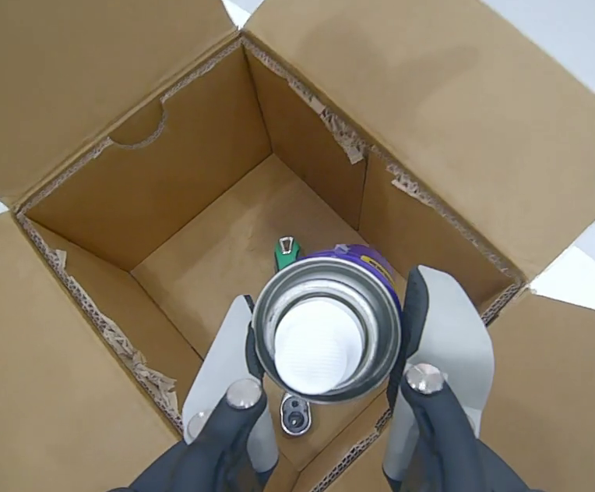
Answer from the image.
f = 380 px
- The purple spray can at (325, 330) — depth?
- 9.6 centimetres
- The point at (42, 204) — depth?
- 31.1 centimetres
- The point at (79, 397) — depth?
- 23.6 centimetres
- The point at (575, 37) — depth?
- 134.6 centimetres
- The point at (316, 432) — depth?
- 35.2 centimetres
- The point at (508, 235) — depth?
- 24.2 centimetres
